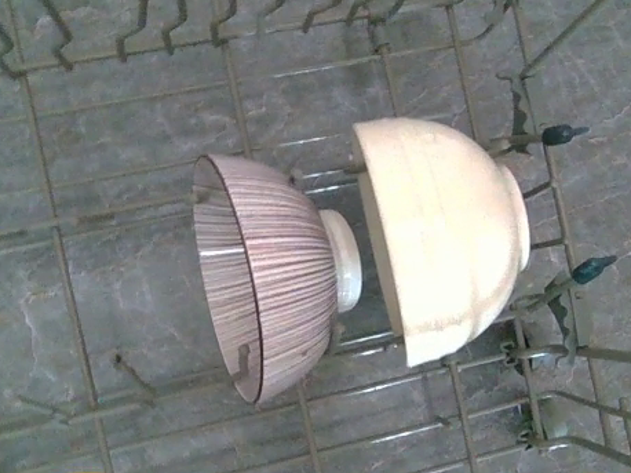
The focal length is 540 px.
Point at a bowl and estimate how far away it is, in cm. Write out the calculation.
Location: (447, 217)
Endpoints: (423, 120), (473, 337)
Size in the image = sqrt((473 - 423)**2 + (337 - 120)**2) = 223 px
True size ~ 9.3 cm
Depth = focal length * true size / size in the image = 540 * 9.3 / 223 = 22.5 cm
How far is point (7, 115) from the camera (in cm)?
31.7
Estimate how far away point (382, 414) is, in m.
0.339
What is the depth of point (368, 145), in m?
0.211
